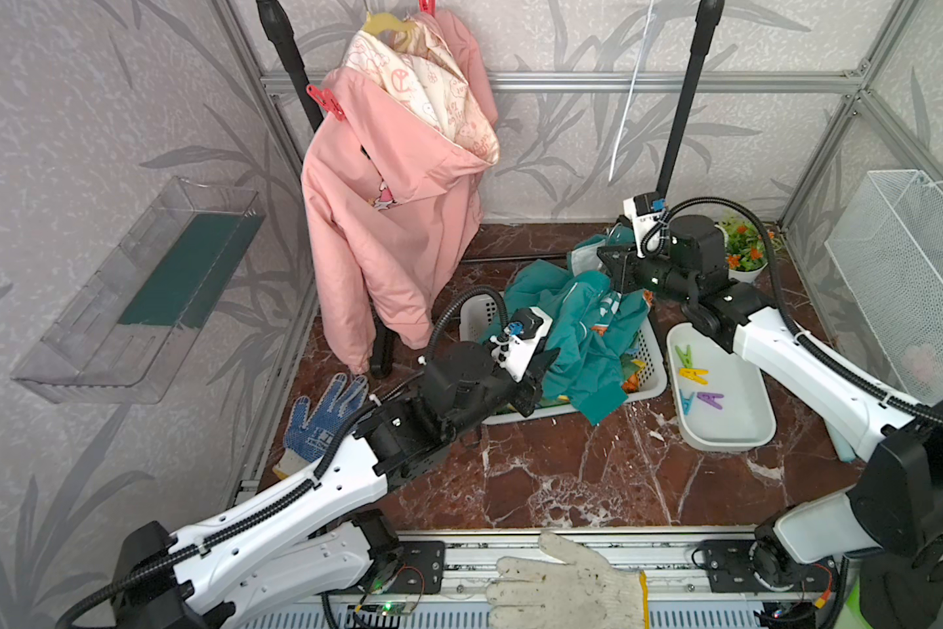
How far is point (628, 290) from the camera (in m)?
0.720
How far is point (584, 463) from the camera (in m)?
0.857
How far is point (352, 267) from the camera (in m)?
0.697
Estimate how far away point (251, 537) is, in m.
0.433
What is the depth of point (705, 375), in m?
0.957
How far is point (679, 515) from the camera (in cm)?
80.2
